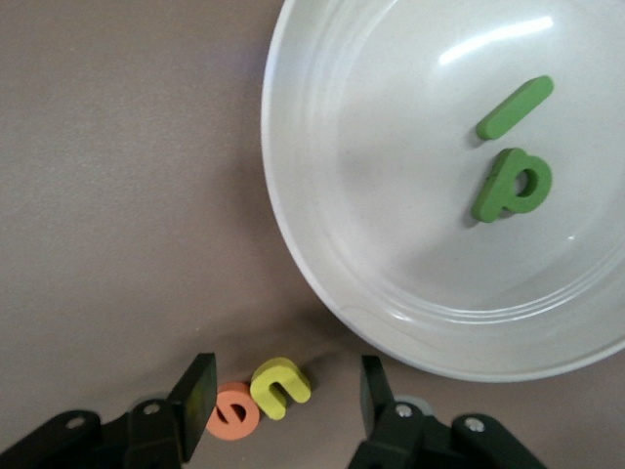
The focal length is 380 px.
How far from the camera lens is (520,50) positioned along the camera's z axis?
0.15m

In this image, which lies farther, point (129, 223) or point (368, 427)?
point (129, 223)

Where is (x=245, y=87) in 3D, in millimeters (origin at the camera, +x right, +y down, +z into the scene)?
(-28, -60, 152)

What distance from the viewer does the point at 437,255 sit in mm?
165

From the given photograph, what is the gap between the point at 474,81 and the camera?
153 mm

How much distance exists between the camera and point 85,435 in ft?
0.33

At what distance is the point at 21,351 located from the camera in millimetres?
166

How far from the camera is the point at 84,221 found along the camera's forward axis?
15.7cm

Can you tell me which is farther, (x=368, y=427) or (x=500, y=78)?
(x=500, y=78)

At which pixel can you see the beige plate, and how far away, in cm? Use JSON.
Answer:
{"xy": [293, 244], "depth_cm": 13.2}

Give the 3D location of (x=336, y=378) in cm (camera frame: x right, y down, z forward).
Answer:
(1.0, 6.8, 18.0)

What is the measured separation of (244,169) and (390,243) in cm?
6.9

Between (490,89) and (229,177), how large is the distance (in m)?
0.11

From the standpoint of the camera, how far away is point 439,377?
0.607 feet

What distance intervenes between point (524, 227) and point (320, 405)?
12.6 centimetres

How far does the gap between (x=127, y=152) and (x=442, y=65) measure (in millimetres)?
133

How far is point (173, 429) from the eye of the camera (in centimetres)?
10.5

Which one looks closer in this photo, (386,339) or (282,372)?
(386,339)
